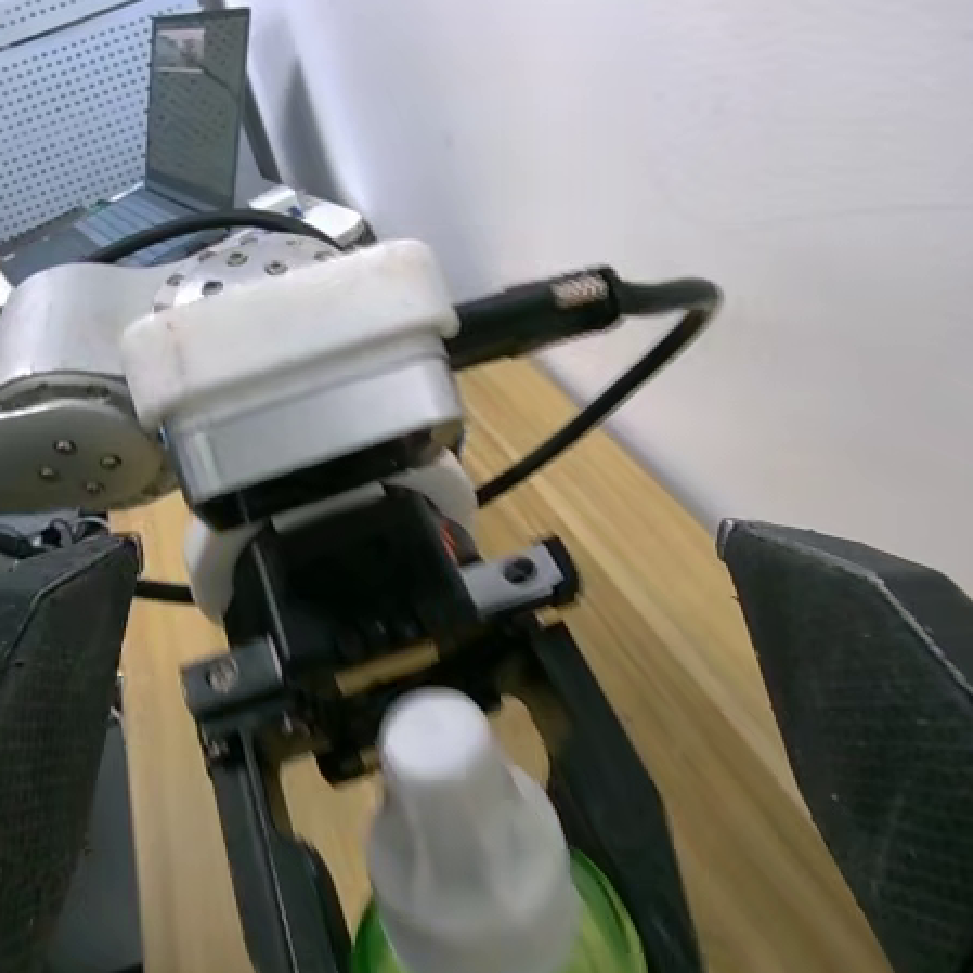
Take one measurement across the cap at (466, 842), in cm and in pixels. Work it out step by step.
Actual span ≈ 2.6 cm
Edge pixels: (369, 865), (557, 822)
Span in the image = √((557 − 369)² + (865 − 822)²) = 193 px
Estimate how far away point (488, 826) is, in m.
0.104
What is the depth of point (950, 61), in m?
0.205
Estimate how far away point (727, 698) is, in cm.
33.7
